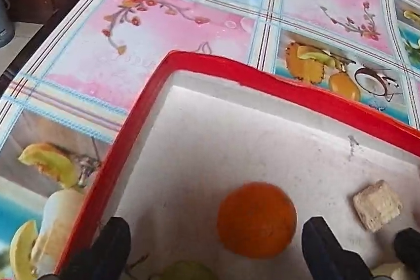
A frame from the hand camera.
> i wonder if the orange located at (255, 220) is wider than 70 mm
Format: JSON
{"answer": false}
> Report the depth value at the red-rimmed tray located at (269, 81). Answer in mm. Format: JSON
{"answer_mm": 168}
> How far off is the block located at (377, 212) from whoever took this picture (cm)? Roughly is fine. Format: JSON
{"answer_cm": 15}
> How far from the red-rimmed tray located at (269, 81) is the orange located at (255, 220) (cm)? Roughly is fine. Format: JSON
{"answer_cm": 8}
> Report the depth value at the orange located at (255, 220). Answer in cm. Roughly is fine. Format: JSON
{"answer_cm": 12}
